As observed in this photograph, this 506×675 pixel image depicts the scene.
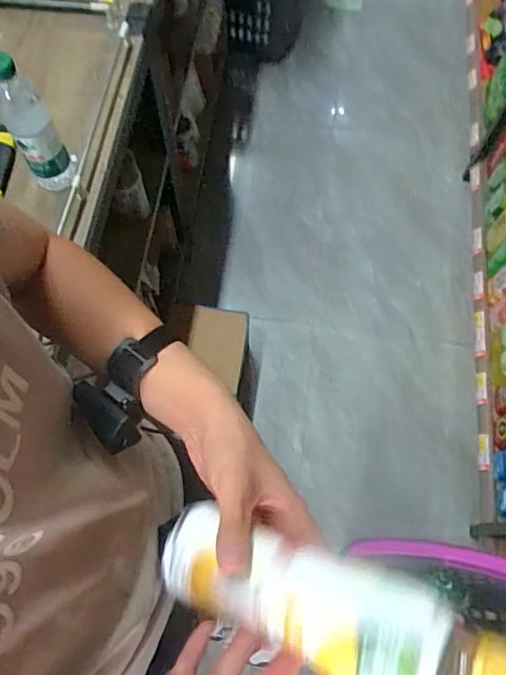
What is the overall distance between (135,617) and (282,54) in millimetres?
2077

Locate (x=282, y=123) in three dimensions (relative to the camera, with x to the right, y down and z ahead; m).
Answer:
(0.109, -0.798, 2.008)

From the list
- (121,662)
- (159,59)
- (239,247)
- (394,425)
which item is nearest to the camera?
(121,662)

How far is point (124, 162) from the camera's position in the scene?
102.4cm

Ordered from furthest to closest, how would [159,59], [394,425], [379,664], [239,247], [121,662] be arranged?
[239,247] → [394,425] → [159,59] → [121,662] → [379,664]

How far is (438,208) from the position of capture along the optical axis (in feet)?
6.052

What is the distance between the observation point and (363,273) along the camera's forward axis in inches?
69.18

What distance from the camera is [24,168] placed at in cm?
82.2

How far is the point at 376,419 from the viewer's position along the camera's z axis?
5.381 feet

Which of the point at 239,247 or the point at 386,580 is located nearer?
the point at 386,580

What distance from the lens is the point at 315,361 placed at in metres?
1.680

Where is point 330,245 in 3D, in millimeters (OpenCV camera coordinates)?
(258, -306, 1795)

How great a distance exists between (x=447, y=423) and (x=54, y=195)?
1304 millimetres

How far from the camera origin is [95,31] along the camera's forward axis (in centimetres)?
93.0

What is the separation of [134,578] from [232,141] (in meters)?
1.777

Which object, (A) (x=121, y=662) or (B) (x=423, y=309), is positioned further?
(B) (x=423, y=309)

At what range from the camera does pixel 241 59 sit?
6.398 feet

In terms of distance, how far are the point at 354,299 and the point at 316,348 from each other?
205 mm

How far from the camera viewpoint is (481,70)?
1.915 meters

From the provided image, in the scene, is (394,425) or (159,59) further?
(394,425)

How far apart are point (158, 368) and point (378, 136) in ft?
5.961

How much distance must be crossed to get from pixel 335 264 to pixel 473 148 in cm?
66.3

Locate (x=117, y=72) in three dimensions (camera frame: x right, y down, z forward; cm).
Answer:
(-23.4, -46.0, 93.3)
